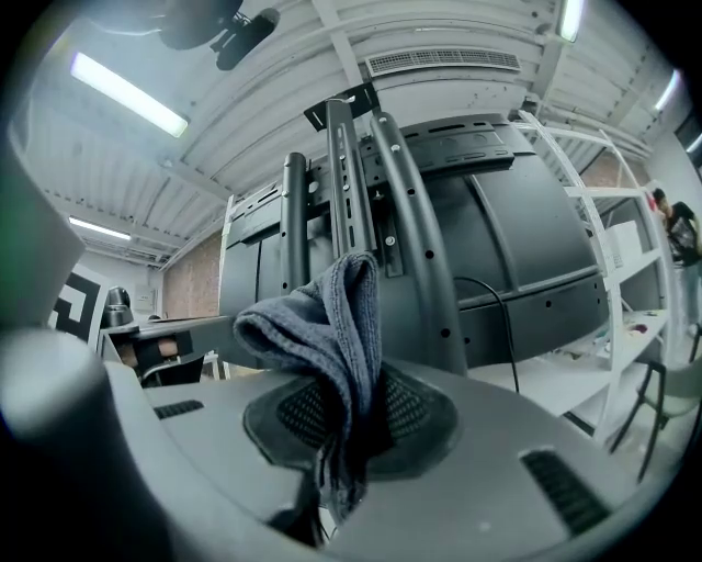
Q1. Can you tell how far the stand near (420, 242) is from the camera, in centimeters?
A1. 19.0 centimeters

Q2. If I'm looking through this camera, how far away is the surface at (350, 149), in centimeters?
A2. 31.3 centimeters

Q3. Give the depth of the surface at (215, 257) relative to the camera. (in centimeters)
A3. 213.6 centimeters

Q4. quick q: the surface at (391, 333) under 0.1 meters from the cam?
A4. No

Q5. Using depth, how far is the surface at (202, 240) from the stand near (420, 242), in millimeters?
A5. 3718 millimeters

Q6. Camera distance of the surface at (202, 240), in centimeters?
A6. 241.6 centimeters

